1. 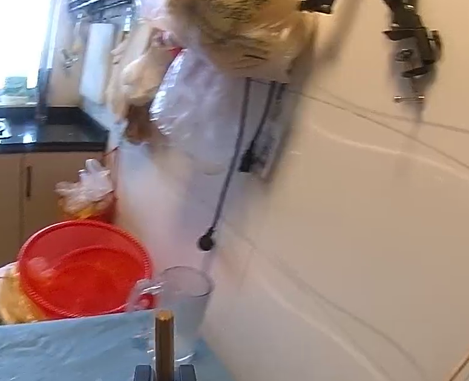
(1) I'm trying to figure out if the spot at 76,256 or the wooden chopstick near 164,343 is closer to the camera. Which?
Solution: The wooden chopstick near 164,343.
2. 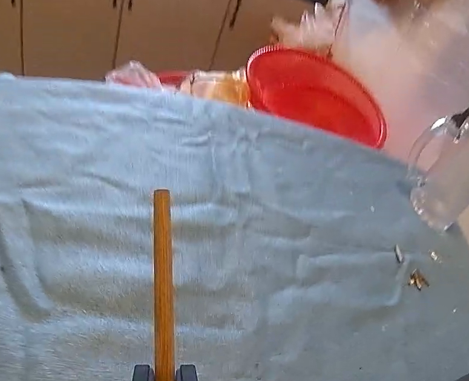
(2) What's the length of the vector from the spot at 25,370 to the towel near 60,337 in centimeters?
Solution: 3.3 centimetres.
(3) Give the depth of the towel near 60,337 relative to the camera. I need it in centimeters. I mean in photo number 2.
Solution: 21.1 centimetres.
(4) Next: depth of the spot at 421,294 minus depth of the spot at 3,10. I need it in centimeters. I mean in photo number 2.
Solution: -69.4 centimetres.
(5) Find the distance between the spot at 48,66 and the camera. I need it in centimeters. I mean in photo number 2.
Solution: 128.8 centimetres.
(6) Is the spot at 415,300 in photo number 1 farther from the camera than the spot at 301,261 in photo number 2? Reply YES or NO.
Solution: YES.
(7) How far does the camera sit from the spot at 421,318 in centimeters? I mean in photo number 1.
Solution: 42.6 centimetres.
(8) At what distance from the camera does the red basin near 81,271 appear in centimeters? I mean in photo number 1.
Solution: 94.5 centimetres.
